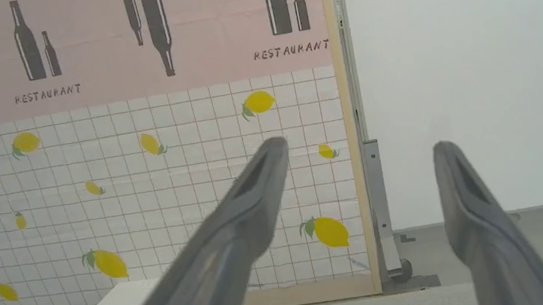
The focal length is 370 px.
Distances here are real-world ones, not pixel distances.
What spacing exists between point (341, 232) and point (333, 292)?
0.169 meters

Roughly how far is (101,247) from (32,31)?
1.854 ft

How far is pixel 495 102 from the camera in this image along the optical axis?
0.943 m

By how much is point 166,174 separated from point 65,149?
25.7 cm

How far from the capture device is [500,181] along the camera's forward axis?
3.290 feet

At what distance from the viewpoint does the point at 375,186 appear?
3.446ft

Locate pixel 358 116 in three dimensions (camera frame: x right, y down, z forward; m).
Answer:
(0.243, -0.099, 1.009)

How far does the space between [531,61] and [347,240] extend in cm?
70.3

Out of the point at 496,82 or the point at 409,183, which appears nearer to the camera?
the point at 496,82

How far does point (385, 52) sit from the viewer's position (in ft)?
3.188

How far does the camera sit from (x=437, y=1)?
903mm

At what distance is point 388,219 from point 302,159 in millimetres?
358

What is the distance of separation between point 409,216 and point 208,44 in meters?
0.748

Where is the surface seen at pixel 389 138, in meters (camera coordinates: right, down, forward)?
(0.342, -0.039, 1.039)

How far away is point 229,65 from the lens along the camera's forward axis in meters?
0.880

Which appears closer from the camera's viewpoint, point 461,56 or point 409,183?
point 461,56

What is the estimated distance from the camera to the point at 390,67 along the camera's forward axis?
98.1cm

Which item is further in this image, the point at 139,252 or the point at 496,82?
the point at 139,252

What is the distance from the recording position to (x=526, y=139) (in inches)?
37.51

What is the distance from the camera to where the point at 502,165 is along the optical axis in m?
0.989

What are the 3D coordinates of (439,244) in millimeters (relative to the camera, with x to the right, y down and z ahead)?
(507, 283, 1078)
